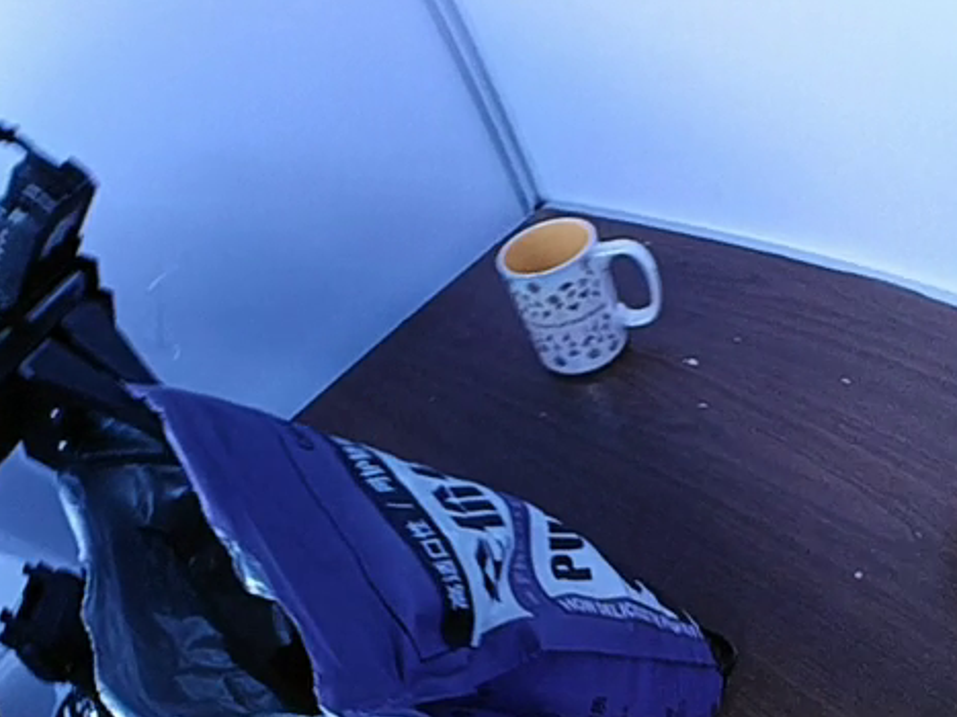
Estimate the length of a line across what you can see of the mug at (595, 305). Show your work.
Physical size ≈ 13.3 cm
Edges: (554, 219), (618, 353)
Size in the image = √((618 − 554)² + (353 − 219)²) = 148 px
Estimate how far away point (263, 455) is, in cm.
24.4
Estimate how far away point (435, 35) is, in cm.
76.6
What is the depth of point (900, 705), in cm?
31.2
